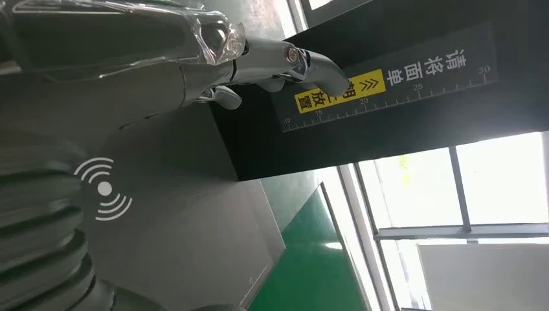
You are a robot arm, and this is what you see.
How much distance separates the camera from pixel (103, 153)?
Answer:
0.240 m
